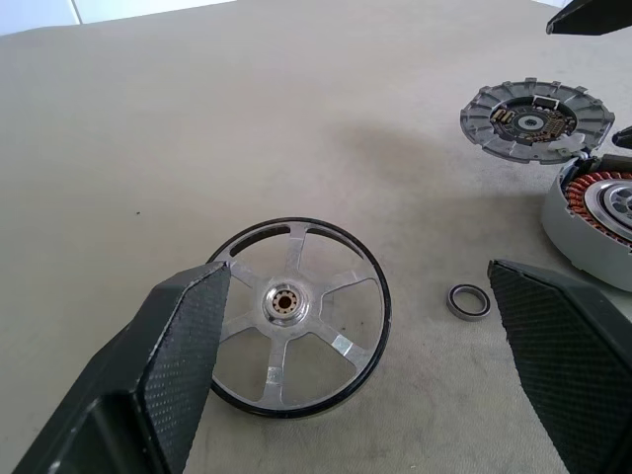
The distance between the lens and the lid seen at x=533, y=119 is 25.9 centimeters.
From the lens, the spoked rotor seen at x=295, y=315 is about 15.1 centimeters away.
The estimated depth of point x=355, y=172 from the camera is 26.4 centimeters.
Of point x=266, y=295 and point x=460, y=334, the one farther from the camera is point x=460, y=334.
Point x=437, y=354 lies at roughly 17.2 centimeters from the camera.
